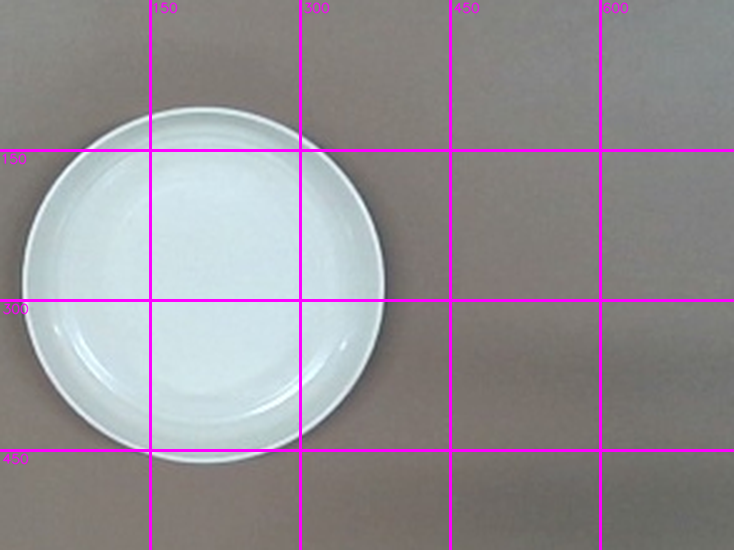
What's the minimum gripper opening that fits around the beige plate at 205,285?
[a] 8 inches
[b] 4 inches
a

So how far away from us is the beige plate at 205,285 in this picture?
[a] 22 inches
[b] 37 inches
a

